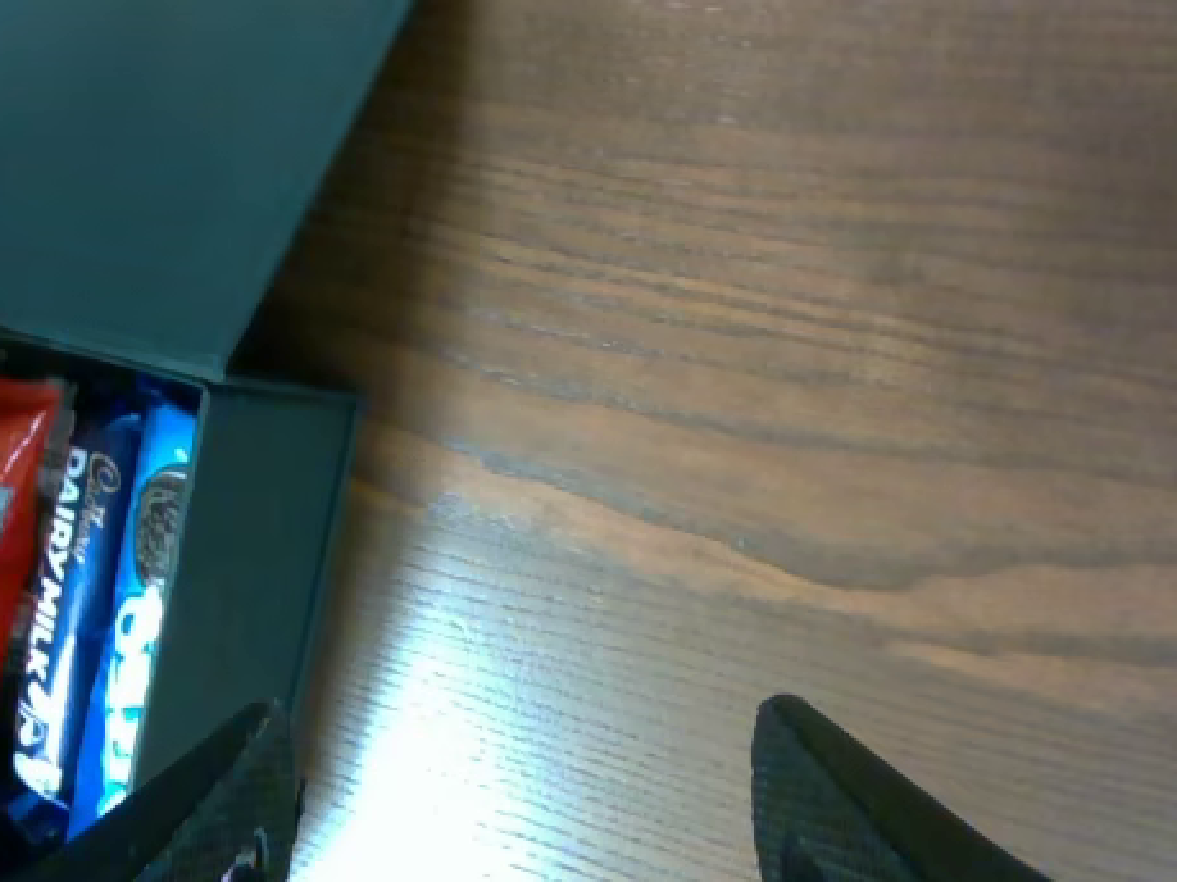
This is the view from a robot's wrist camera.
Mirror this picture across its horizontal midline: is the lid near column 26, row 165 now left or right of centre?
Left.
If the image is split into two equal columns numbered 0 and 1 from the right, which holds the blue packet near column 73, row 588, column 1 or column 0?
Column 1.
